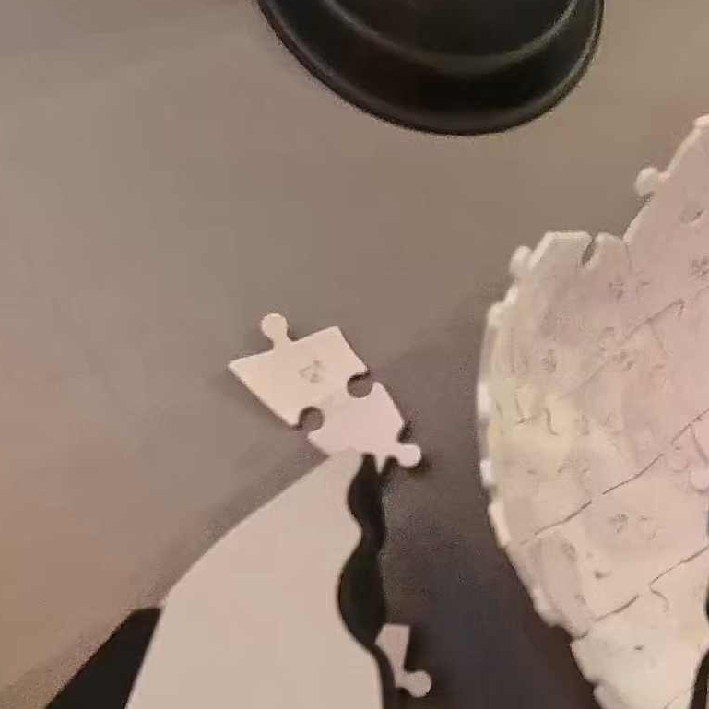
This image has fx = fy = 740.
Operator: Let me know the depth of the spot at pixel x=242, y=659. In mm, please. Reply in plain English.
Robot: Relative to the camera, the spot at pixel x=242, y=659 sits at a depth of 82 millimeters.
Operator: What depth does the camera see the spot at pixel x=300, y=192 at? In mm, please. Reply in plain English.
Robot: The spot at pixel x=300, y=192 has a depth from the camera of 196 millimeters.
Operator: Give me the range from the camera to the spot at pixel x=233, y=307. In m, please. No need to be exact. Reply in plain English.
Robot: The depth of the spot at pixel x=233, y=307 is 0.19 meters.
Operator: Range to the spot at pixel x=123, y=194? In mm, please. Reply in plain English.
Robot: Looking through the camera, the spot at pixel x=123, y=194 is about 194 millimeters away.
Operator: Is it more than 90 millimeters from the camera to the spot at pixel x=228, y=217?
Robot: Yes.
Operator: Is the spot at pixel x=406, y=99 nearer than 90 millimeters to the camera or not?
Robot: No.
